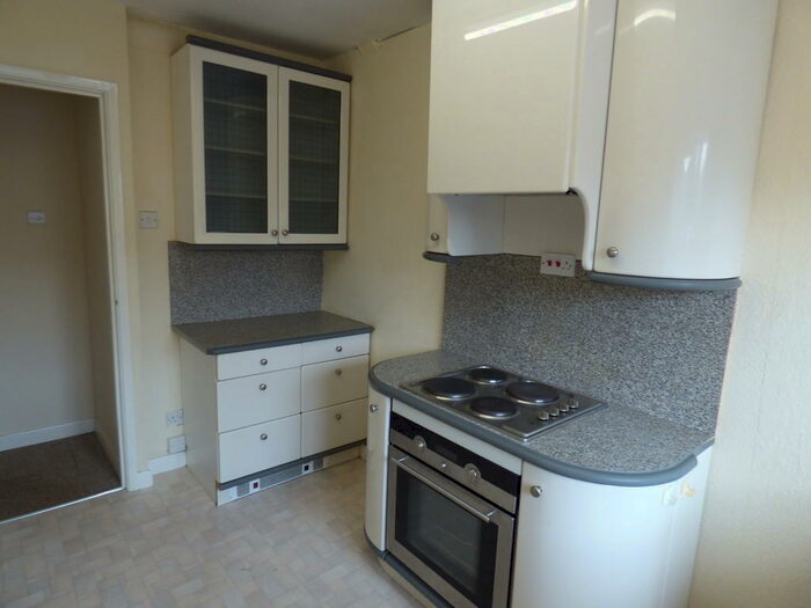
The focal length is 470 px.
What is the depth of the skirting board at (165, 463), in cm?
278.0
